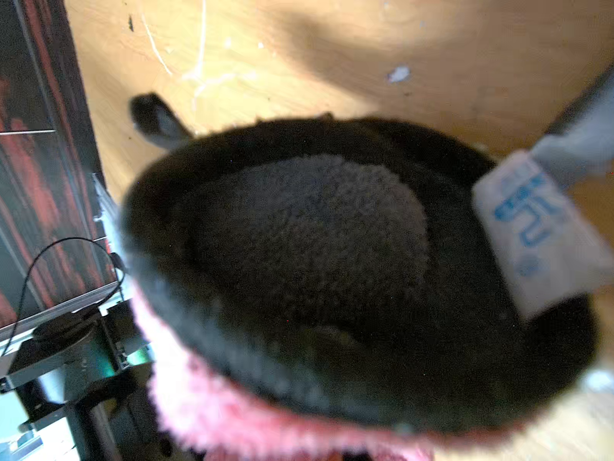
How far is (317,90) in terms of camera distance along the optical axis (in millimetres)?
106

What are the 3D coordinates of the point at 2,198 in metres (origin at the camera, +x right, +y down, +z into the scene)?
(-0.514, -0.051, 0.409)

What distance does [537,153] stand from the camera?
0.067m

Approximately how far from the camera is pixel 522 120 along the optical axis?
7.0cm

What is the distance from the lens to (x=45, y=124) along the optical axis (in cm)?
40.6

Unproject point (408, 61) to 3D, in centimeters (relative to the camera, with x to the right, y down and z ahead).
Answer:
(3.2, -5.0, 8.3)

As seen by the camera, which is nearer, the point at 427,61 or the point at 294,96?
the point at 427,61

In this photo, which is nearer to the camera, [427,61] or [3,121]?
[427,61]

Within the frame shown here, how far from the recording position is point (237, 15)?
12.4cm

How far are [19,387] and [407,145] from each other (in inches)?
15.13

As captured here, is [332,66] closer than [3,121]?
Yes

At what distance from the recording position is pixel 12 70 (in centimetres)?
35.2

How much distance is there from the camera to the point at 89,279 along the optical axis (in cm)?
59.5

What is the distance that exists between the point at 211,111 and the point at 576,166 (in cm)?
16.8

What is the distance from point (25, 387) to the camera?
0.791 ft

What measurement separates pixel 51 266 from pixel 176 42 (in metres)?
0.605

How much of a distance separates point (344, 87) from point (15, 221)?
2.091 ft
